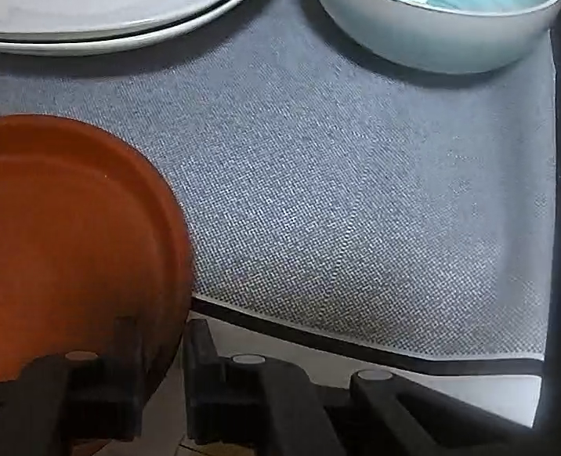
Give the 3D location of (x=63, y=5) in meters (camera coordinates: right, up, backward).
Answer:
(-0.104, 0.109, -0.258)

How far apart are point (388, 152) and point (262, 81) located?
0.062 metres

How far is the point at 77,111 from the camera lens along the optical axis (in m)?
0.231

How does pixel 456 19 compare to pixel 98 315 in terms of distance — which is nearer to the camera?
pixel 98 315

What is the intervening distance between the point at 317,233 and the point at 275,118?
55mm

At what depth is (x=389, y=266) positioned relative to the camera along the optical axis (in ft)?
0.618

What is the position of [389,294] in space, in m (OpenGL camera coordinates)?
(0.035, -0.021, -0.183)

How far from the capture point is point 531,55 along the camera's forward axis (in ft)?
0.798

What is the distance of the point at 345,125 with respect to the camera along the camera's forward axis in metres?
0.223

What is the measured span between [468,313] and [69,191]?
0.133 meters

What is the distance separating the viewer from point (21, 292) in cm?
16.3

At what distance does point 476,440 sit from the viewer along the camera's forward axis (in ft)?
0.248

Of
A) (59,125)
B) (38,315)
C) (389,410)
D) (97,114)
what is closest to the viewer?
(389,410)

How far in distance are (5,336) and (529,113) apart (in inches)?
8.31

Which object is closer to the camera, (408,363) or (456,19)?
(408,363)

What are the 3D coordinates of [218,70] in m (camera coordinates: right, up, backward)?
(-0.026, 0.067, -0.244)

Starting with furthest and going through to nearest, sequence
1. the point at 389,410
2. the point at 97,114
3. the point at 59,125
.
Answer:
the point at 97,114
the point at 59,125
the point at 389,410

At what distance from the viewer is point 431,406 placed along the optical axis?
0.275 feet

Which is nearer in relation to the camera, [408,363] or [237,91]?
[408,363]

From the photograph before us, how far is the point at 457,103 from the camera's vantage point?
23.0 cm

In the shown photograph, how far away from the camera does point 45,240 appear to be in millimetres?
172

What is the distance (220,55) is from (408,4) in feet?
0.302

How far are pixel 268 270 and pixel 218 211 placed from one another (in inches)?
1.14
